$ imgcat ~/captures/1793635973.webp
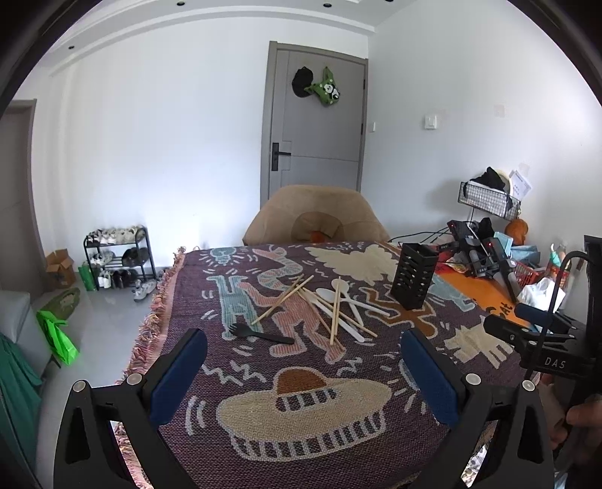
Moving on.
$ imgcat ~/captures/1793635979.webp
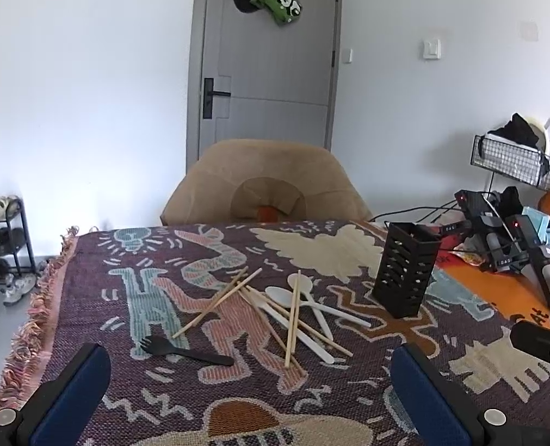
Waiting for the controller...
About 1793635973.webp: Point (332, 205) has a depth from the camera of 3 feet.
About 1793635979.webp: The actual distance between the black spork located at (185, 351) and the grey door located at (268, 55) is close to 6 feet.
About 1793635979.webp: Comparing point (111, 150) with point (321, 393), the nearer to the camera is point (321, 393).
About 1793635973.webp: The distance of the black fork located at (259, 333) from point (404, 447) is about 1 foot.
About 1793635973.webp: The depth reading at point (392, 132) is 5 feet.
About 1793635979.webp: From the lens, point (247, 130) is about 6 feet away.
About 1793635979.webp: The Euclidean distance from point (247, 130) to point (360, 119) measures 2 feet.
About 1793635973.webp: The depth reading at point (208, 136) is 5 feet.
